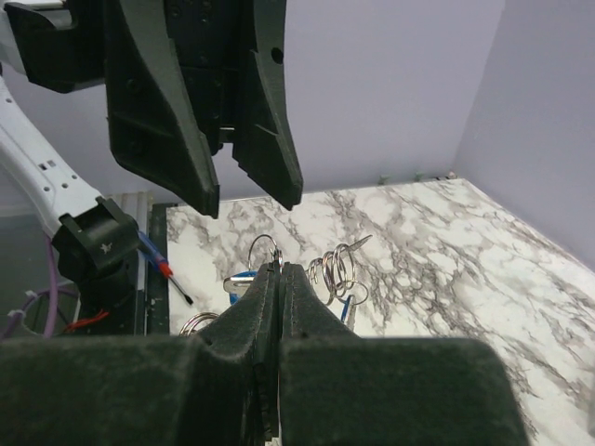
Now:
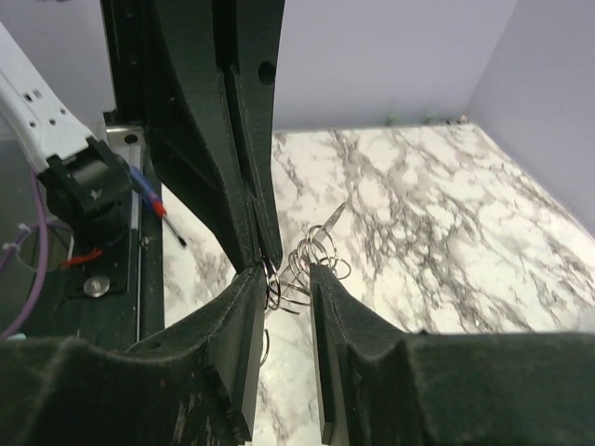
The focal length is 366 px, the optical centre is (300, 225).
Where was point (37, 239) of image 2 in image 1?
[43, 305]
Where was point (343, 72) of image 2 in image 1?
[335, 137]
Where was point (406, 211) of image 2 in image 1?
[408, 260]
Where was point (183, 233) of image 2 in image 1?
[189, 292]
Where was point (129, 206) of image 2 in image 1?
[136, 270]
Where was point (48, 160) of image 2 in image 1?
[61, 219]
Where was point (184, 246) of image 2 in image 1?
[190, 304]
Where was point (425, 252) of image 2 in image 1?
[431, 297]
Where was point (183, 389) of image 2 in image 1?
on the gripper
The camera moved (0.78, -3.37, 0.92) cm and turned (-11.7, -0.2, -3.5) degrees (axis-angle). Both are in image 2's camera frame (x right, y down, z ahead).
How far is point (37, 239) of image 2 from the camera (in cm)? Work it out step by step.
In image 1: (43, 305)
Lens distortion: small
Without the rotation = (43, 305) rotated by (11.7, 0.2, 3.5) degrees = (48, 214)
Disparity in y = 214 - 239 = -25 px
Pixels from centre = 214 - 225 = -11 px
Depth = (focal length · move down - pixels from centre · move ahead) / disparity = (366 · (-3.37) - (-11) · 0.92) / (-25) = (-1233.42 - (-10.12)) / (-25) = -1223.3 / (-25) = 48.9 cm
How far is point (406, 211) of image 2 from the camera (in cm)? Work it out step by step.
In image 1: (408, 260)
Lens distortion: small
Without the rotation = (408, 260) rotated by (11.7, 0.2, 3.5) degrees = (409, 192)
Disparity in y = 192 - 211 = -19 px
Pixels from centre = 192 - 225 = -33 px
Depth = (focal length · move down - pixels from centre · move ahead) / disparity = (366 · (-3.37) - (-33) · 0.92) / (-19) = (-1233.42 - (-30.36)) / (-19) = -1203.06 / (-19) = 63.3 cm
